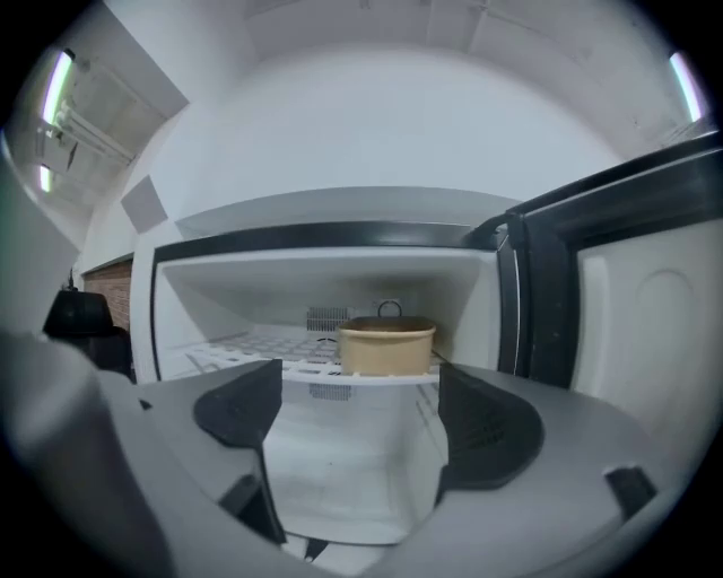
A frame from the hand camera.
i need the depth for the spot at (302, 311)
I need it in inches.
around 13.3 in

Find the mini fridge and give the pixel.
(227, 298)

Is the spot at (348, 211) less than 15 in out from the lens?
no

